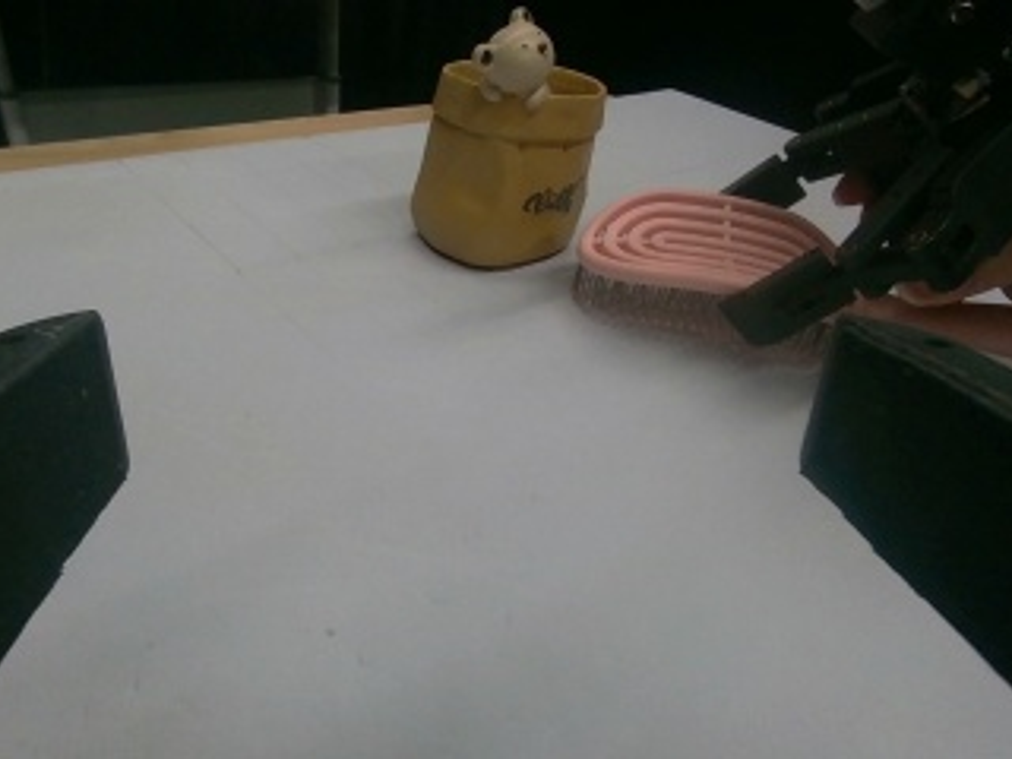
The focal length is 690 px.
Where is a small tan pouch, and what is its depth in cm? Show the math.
Position in the image: (501, 181)
Opposite edges: (482, 268), (520, 98)
Span in the image = √((520 - 482)² + (268 - 98)²) = 174 px
Real span ≈ 7.4 cm
Distance = focal length × real span / span in the image = 690 × 7.4 / 174 = 29.3 cm
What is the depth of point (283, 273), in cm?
29.8
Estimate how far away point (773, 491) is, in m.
0.216
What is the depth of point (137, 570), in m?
0.168
